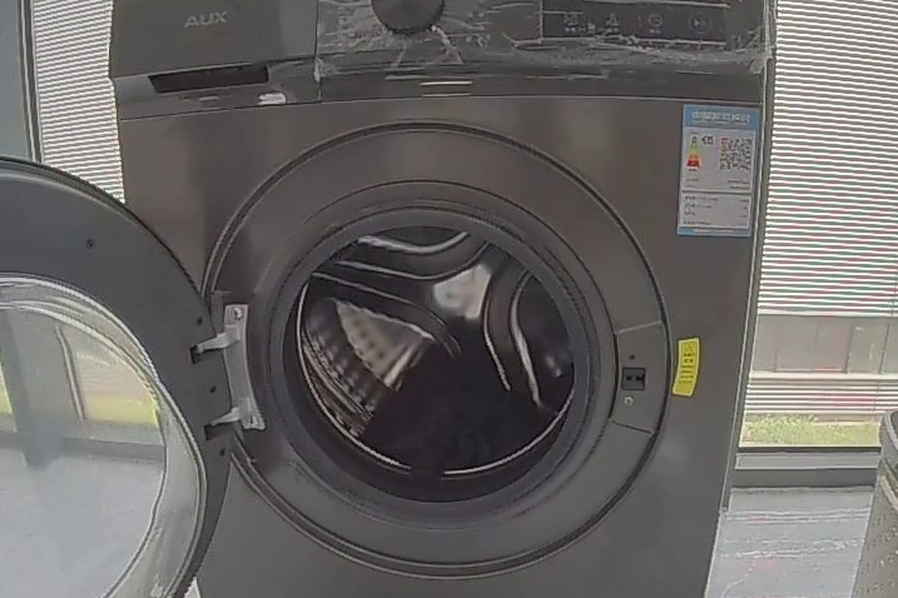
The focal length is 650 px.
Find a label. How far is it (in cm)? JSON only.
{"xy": [720, 134], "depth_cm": 50.8}
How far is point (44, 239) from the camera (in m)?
0.45
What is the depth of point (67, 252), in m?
0.46
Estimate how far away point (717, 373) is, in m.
0.57
